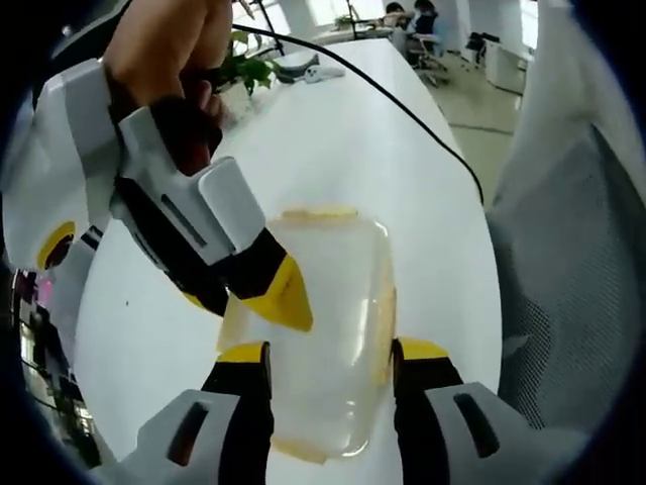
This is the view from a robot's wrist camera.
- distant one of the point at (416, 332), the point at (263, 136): the point at (263, 136)
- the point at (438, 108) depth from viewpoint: 0.328 m
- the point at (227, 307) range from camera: 0.144 m
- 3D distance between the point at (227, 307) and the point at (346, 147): 0.283 m
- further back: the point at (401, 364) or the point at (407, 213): the point at (407, 213)
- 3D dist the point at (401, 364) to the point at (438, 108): 0.454 m
